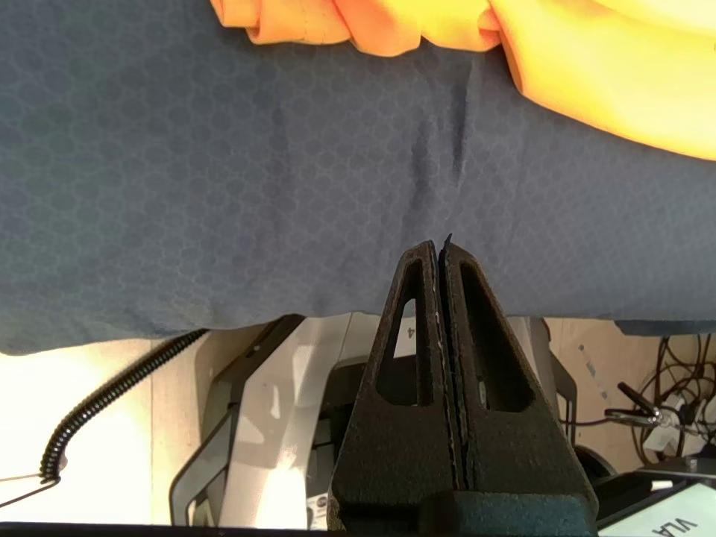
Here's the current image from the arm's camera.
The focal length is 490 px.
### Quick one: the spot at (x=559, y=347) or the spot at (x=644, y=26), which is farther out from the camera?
I think the spot at (x=559, y=347).

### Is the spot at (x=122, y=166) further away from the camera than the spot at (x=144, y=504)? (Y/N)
N

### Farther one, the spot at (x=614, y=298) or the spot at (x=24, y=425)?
The spot at (x=24, y=425) sits farther back.

